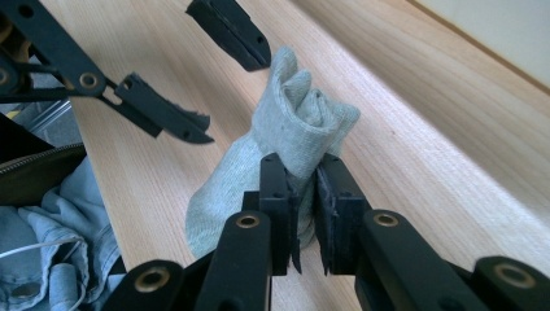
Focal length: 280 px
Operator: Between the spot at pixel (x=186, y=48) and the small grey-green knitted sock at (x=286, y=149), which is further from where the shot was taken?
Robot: the spot at pixel (x=186, y=48)
